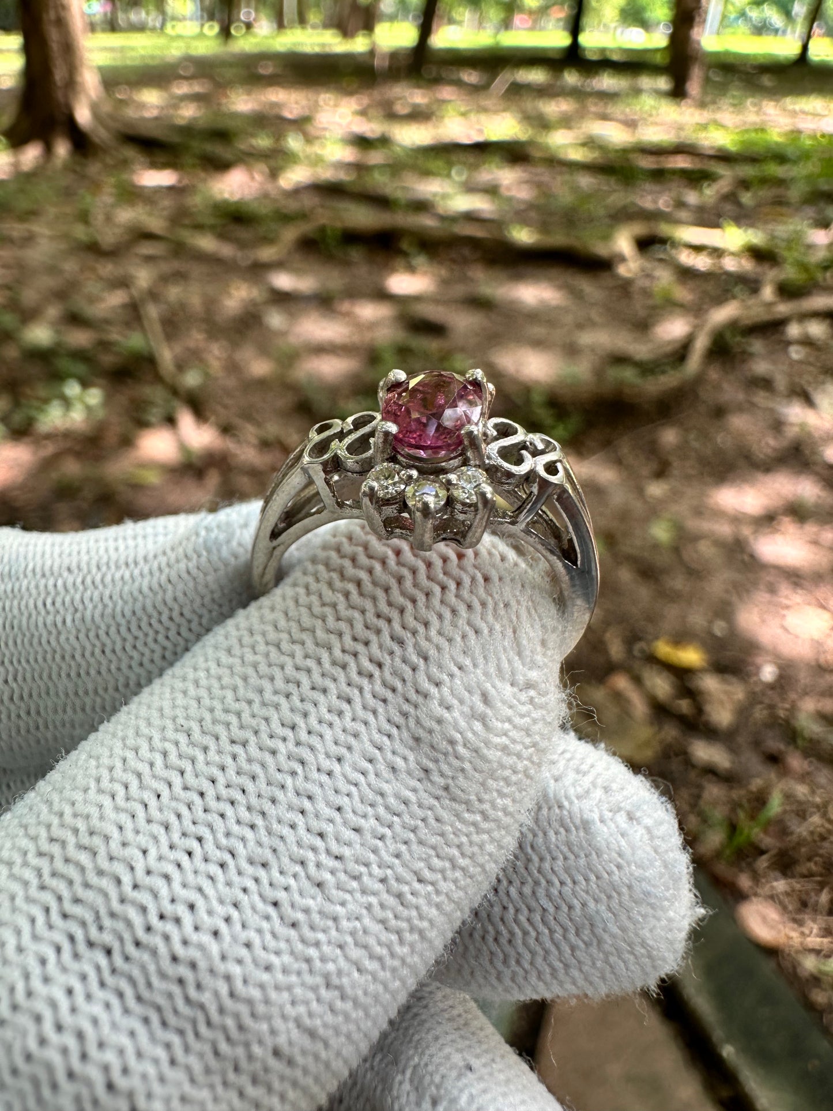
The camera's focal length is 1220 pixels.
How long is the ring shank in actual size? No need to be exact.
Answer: 2 cm.
